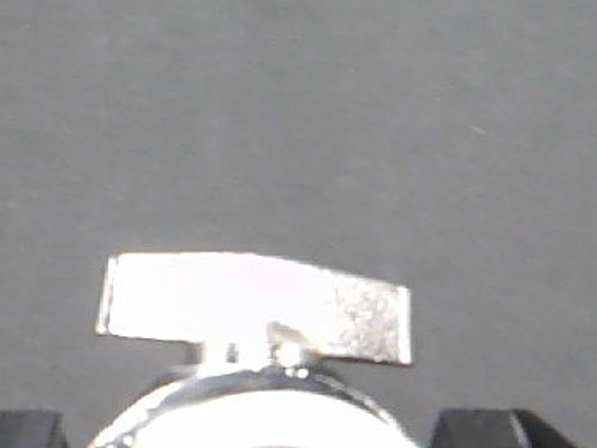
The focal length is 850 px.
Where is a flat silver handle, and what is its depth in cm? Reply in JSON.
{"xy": [254, 306], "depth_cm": 13.5}
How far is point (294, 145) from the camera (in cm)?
54.6
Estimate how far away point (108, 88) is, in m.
0.581
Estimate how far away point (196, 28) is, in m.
0.627
